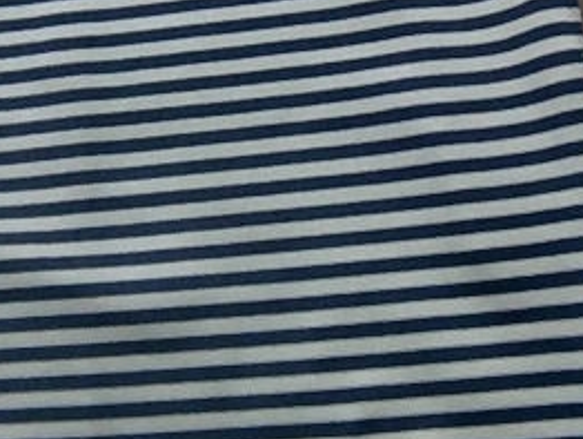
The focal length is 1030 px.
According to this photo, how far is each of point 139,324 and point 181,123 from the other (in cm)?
4.5

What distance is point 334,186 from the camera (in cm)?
22.6

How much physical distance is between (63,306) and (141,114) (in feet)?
0.150

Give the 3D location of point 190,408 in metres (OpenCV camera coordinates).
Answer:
(-0.021, 0.040, 0.231)

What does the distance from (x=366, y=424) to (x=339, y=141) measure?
0.060 m

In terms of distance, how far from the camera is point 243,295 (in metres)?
0.230

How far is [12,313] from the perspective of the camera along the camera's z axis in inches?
9.67

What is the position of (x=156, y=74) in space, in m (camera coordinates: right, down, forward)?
(-0.031, -0.034, 0.244)

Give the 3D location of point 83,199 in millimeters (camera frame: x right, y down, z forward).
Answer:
(-47, -5, 245)

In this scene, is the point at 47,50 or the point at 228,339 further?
the point at 47,50

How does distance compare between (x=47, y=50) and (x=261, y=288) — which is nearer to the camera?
(x=261, y=288)

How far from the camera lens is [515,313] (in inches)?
8.17

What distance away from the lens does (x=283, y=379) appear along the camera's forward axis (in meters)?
0.225

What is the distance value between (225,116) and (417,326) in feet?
0.213

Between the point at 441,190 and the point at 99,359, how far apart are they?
84mm

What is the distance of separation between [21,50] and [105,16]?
0.074 feet

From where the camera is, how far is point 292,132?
23.1 centimetres

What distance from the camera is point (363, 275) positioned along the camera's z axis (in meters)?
0.221

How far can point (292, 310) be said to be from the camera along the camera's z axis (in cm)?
22.6

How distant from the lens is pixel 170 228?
0.238 metres
